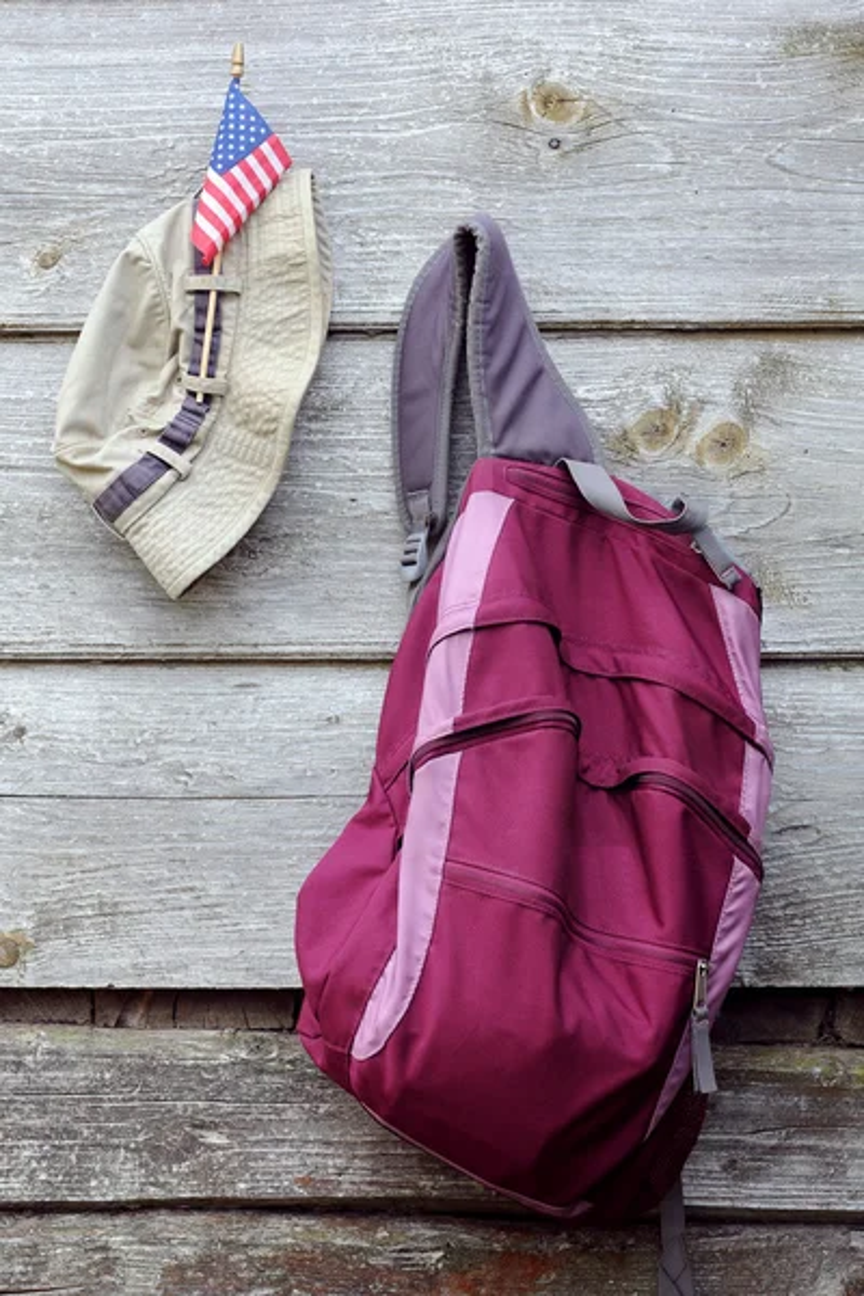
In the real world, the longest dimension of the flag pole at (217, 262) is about 0.8 feet.
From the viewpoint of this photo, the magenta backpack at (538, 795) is 3.8 feet away.
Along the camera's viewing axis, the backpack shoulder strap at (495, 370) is 4.2 feet out.
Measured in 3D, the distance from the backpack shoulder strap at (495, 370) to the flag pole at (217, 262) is 0.6 feet.
